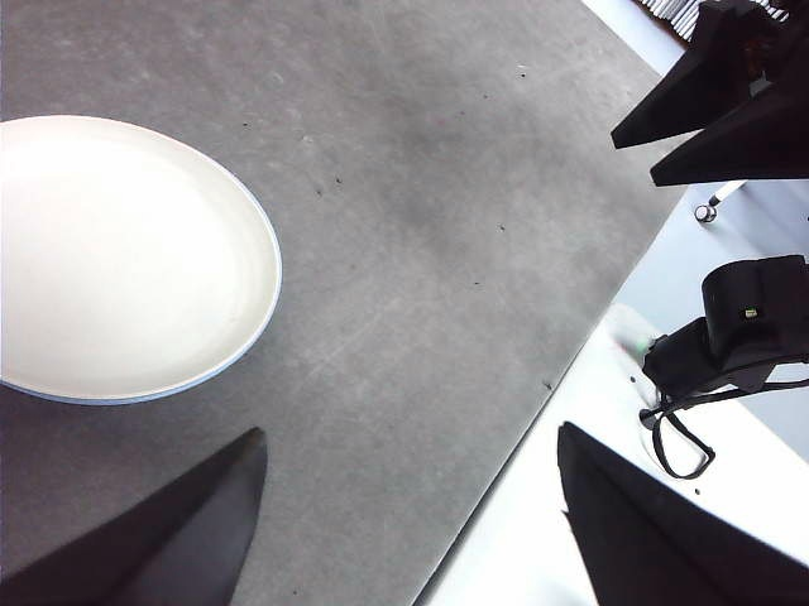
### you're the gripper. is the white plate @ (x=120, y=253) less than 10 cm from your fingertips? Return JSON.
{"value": false}

